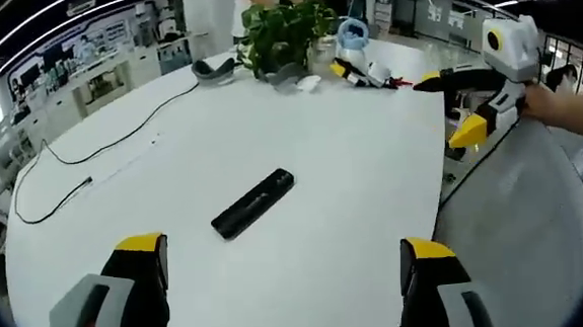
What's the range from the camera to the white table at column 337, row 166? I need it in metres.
0.374 metres
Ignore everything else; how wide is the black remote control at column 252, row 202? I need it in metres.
0.039 metres
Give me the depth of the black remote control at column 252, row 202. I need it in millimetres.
301 millimetres
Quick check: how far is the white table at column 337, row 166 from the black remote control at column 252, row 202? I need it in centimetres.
16.3 centimetres
